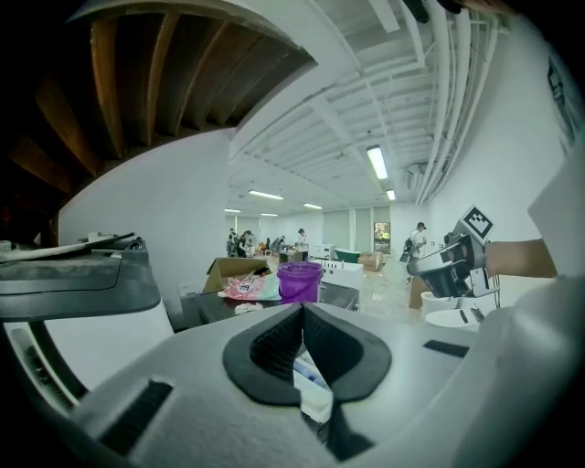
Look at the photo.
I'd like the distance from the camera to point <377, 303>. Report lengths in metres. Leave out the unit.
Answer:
2.34
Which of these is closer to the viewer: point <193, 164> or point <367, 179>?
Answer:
point <193, 164>
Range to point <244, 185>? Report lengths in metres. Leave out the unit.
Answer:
3.83
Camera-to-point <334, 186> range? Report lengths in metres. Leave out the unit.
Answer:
3.98
